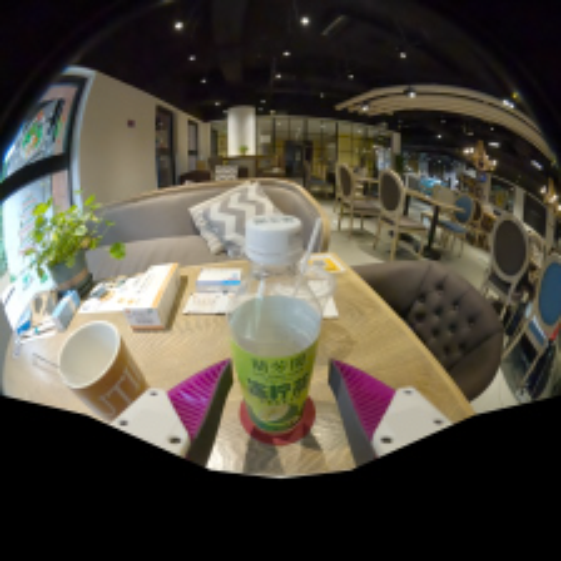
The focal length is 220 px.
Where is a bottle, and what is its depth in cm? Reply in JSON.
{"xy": [274, 319], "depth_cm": 11.5}
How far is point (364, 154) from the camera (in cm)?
548.1
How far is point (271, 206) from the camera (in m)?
1.214
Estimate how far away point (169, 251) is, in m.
1.106
